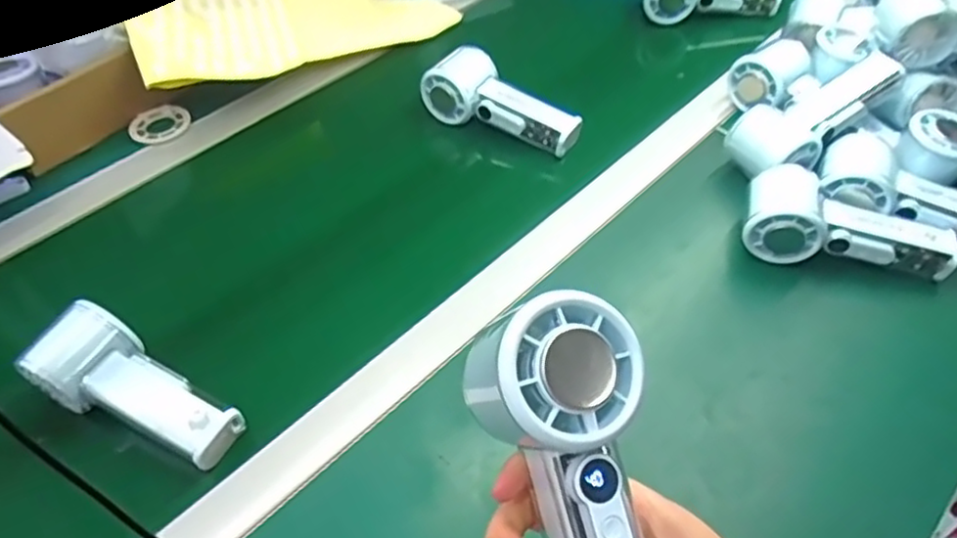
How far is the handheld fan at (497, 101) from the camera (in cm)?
63.1
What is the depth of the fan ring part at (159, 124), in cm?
66.4
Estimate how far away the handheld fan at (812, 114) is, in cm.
57.9
